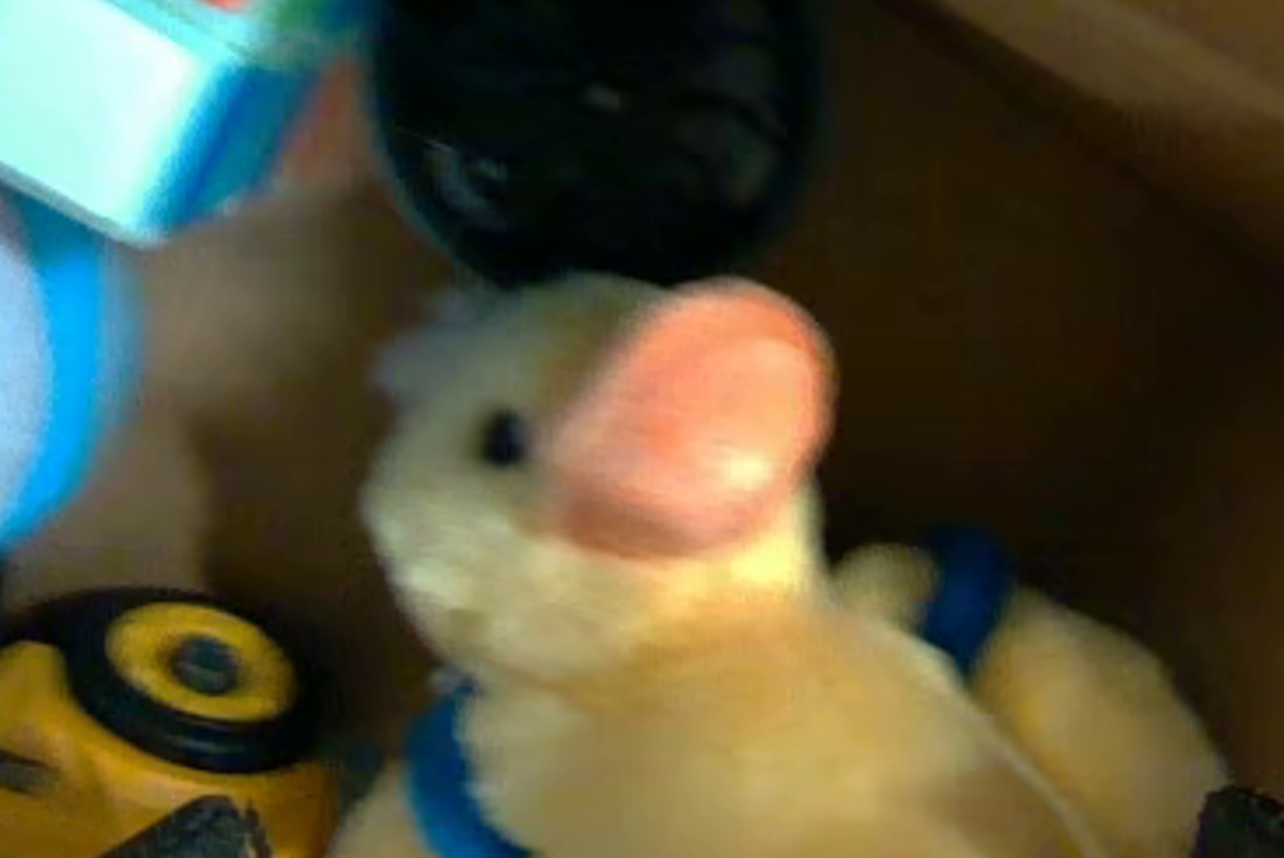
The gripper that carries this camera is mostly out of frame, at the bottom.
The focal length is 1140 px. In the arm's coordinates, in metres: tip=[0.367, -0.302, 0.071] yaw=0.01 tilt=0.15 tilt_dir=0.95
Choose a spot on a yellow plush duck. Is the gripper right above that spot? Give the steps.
Yellow plush duck: at (711, 775)
Spot straight below the gripper: (704, 700)
Gap right in the image ~ 0.001 m
Gap up in the image ~ -0.006 m
Image right, in the arm's axes = (cos(yaw), sin(yaw)) = (cos(0.01), sin(0.01)) = (1.000, 0.010)
Image up, in the arm's axes = (-sin(yaw), cos(yaw)) = (-0.010, 1.000)
Move = gap right * image right + gap up * image up = 0.001 * (1.000, 0.010) + (-0.006) * (-0.010, 1.000) = (0.001, -0.006) m
New position = tip + move = (0.367, -0.302) + (0.001, -0.006) = (0.368, -0.308) m
Length of the move = sqrt(0.001**2 + (-0.006)**2) = 0.006 m
Lined up (within 0.02 m)? 0.006 < 0.02, so yes
